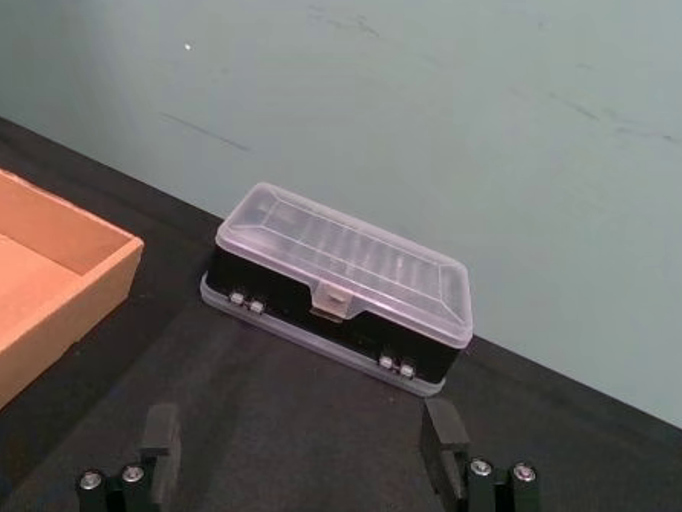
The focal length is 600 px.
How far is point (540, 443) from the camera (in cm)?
34.9
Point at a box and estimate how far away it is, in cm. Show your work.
Pixel: (323, 278)
Endpoints: (218, 234), (468, 341)
Apparent span = sqrt((468 - 218)**2 + (341 - 234)**2) = 272 px
Actual span ~ 15.2 cm
Distance = focal length * actual span / apparent span = 600 * 15.2 / 272 = 33.5 cm
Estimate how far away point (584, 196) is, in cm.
61.4
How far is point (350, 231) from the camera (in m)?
0.40
